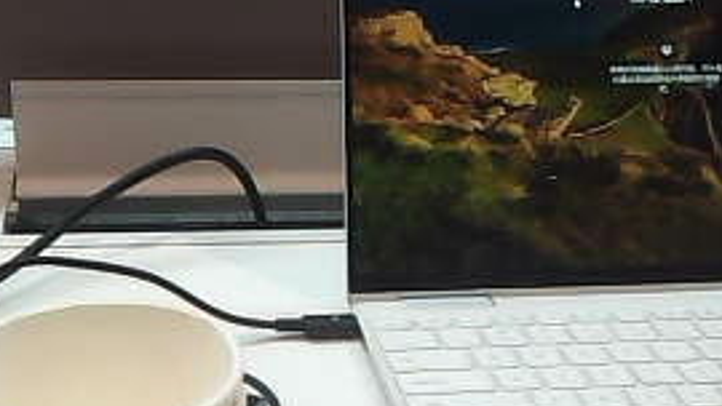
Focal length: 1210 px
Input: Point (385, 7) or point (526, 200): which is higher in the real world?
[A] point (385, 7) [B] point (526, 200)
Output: A
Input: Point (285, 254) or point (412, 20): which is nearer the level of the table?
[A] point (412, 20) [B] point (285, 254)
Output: B
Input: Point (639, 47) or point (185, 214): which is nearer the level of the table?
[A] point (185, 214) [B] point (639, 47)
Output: A
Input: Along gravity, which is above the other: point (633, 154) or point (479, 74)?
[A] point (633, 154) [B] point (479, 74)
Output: B
